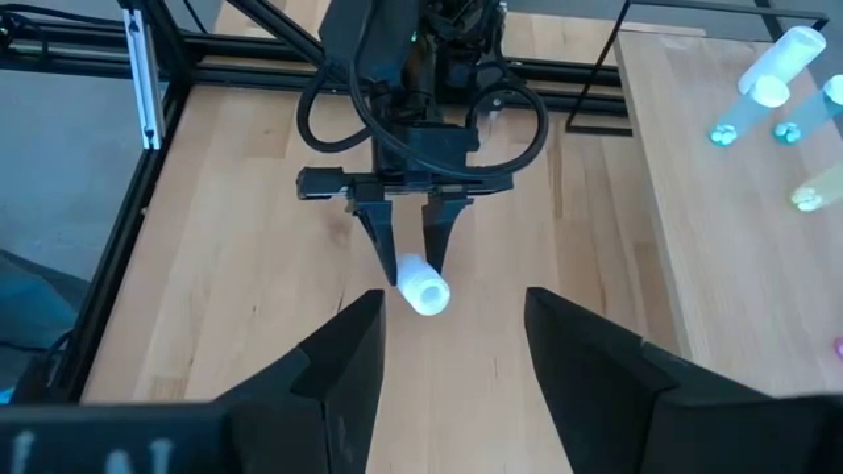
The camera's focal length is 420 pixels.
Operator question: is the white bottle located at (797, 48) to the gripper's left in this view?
no
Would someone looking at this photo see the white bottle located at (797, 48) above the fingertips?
Yes.
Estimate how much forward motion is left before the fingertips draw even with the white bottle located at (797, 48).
Still 29.7 cm.
